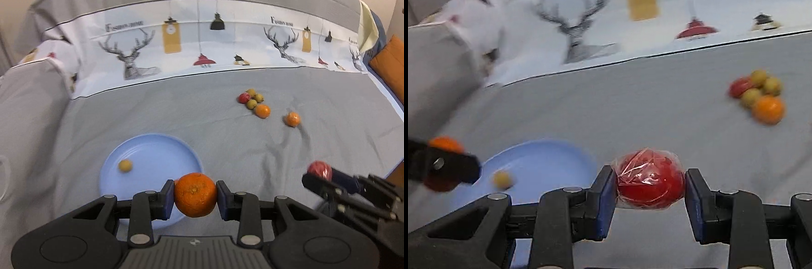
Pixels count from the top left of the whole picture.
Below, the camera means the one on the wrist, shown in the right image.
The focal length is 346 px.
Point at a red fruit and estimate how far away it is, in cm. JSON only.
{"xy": [650, 184], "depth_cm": 12.7}
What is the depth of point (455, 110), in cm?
56.7
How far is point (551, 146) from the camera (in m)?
0.447
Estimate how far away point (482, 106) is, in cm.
62.1
